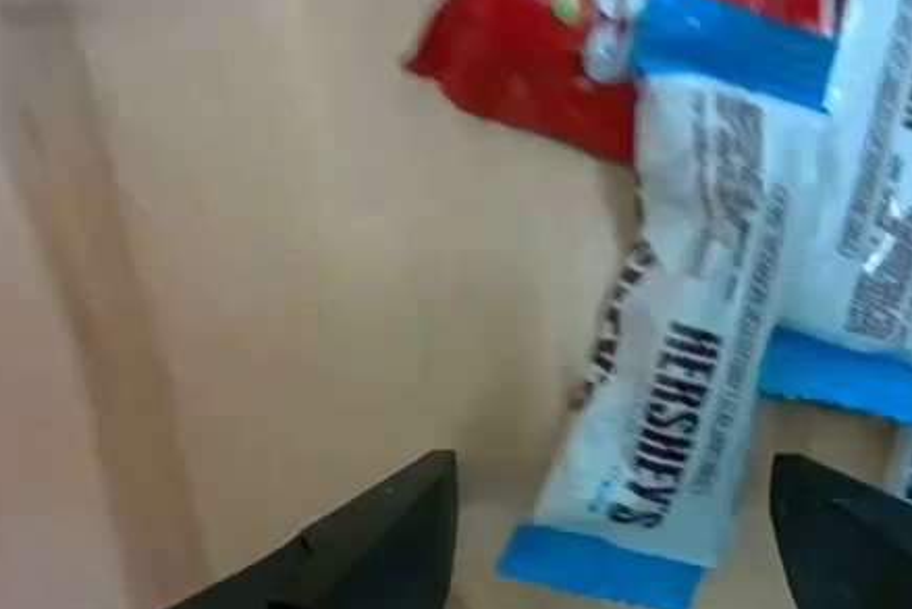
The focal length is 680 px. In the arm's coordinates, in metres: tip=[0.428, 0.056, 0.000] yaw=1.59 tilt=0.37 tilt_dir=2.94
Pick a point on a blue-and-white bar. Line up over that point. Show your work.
Blue-and-white bar: at (665, 472)
Spot straight below the gripper: (618, 481)
Error right in the image ≈ 0.005 m
Error up in the image ≈ 0.003 m
Image right, in the arm's axes = (cos(yaw), sin(yaw)) = (cos(1.59), sin(1.59)) = (-0.019, 1.000)
Image up, in the arm's axes = (-sin(yaw), cos(yaw)) = (-1.000, -0.019)
Move = error right × image right + error up × image up = 0.005 × (-0.019, 1.000) + 0.003 × (-1.000, -0.019) = (-0.003, 0.005) m
Target = tip + move = (0.428, 0.056) + (-0.003, 0.005) = (0.425, 0.061) m
Distance to move = √((-0.003)² + 0.005²) = 0.006 m
Already lined up (within 0.02 m)? 0.006 < 0.02, so yes
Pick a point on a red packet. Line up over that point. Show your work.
Red packet: at (518, 61)
Spot straight below the gripper: (618, 481)
Error right in the image ≈ -0.017 m
Error up in the image ≈ 0.065 m
Image right, in the arm's axes = (cos(yaw), sin(yaw)) = (cos(1.59), sin(1.59)) = (-0.019, 1.000)
Image up, in the arm's axes = (-sin(yaw), cos(yaw)) = (-1.000, -0.019)
Move = error right × image right + error up × image up = -0.017 × (-0.019, 1.000) + 0.065 × (-1.000, -0.019) = (-0.065, -0.018) m
Target = tip + move = (0.428, 0.056) + (-0.065, -0.018) = (0.363, 0.038) m
Distance to move = √((-0.065)² + (-0.018)²) = 0.067 m
Already lined up (within 0.02 m)? 0.067 ≥ 0.02, so no
